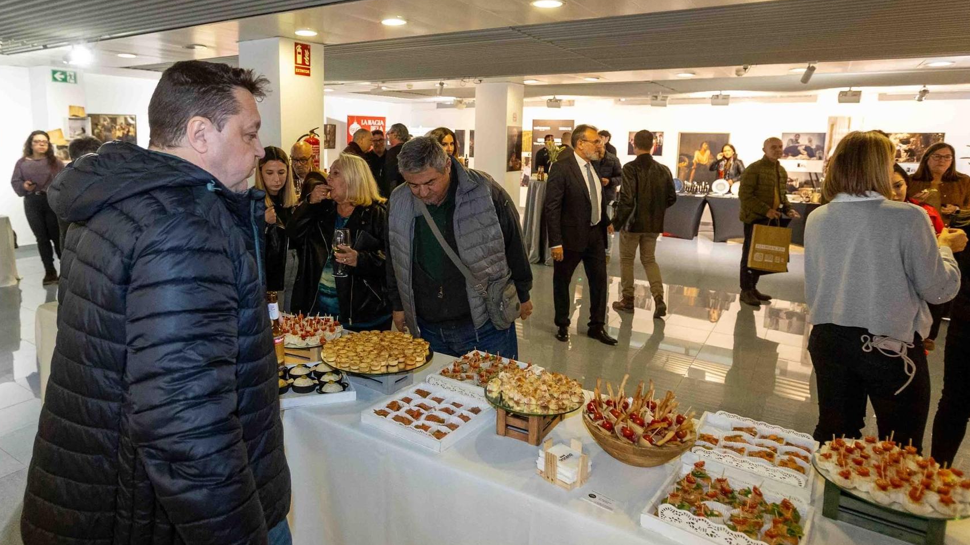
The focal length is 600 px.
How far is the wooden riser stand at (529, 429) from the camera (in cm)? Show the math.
Opposite edges: (496, 411), (563, 419)
Physical size ~ 21.2 cm
Size in the image = sqrt((563 - 496)**2 + (419 - 411)**2) = 67 px
Distance = focal length * physical size / size in the image = 600 * 21.2 / 67 = 189.9 cm
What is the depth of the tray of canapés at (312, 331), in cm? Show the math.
Opposite edges: (281, 332), (344, 329)
Physical size ~ 28.6 cm
Size in the image = sqrt((344 - 281)**2 + (332 - 329)**2) = 63 px
Distance = focal length * physical size / size in the image = 600 * 28.6 / 63 = 272.4 cm
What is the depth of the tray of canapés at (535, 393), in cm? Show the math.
Opposite edges: (486, 384), (585, 396)
Physical size ~ 31.6 cm
Size in the image = sqrt((585 - 486)**2 + (396 - 384)**2) = 100 px
Distance = focal length * physical size / size in the image = 600 * 31.6 / 100 = 189.6 cm
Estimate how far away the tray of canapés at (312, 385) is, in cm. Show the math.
Opposite edges: (280, 401), (355, 391)
Physical size ~ 27.9 cm
Size in the image = sqrt((355 - 280)**2 + (401 - 391)**2) = 76 px
Distance = focal length * physical size / size in the image = 600 * 27.9 / 76 = 220.3 cm
